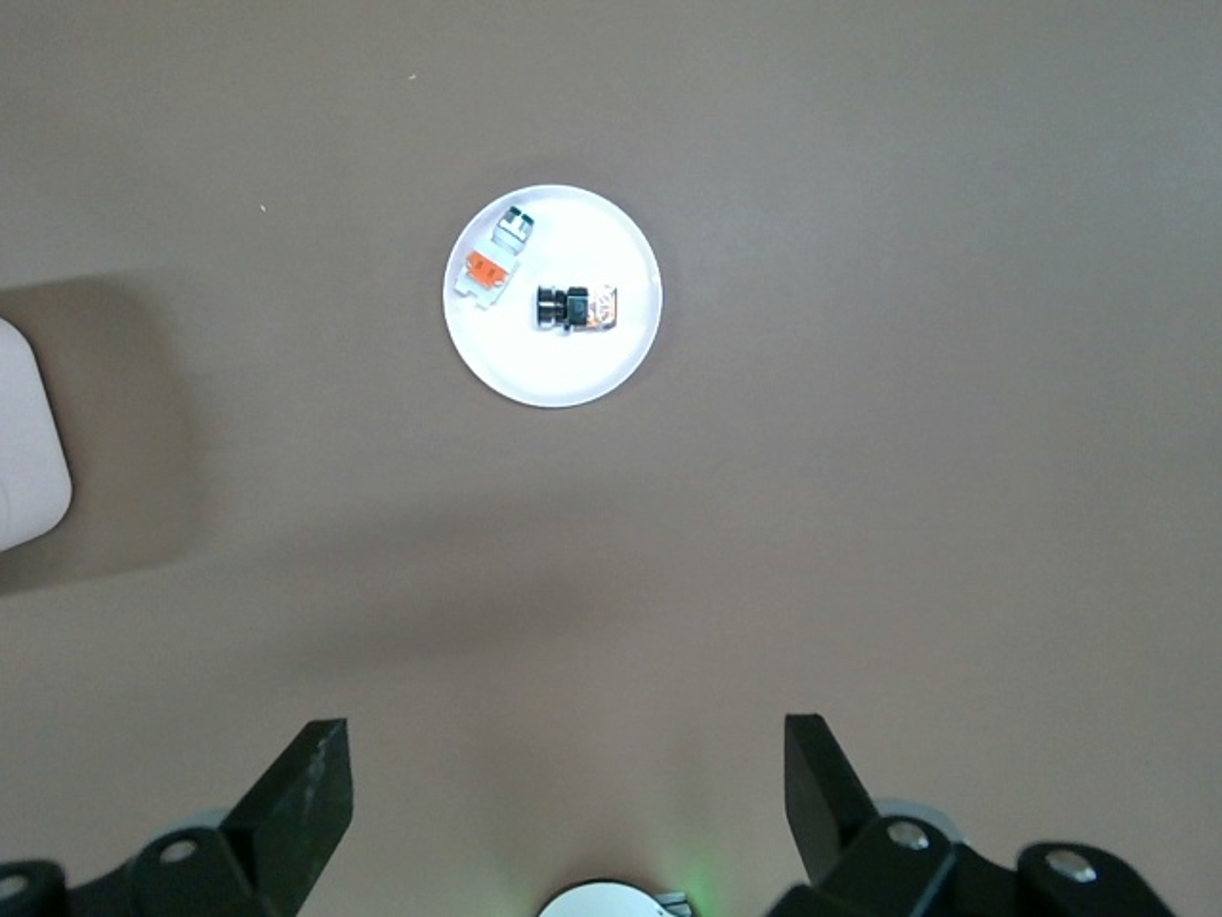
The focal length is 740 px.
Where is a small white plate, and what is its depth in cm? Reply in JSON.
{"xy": [587, 243], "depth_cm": 63.2}
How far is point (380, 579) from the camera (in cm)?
66.9
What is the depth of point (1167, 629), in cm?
69.9
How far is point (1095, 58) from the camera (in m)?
0.62
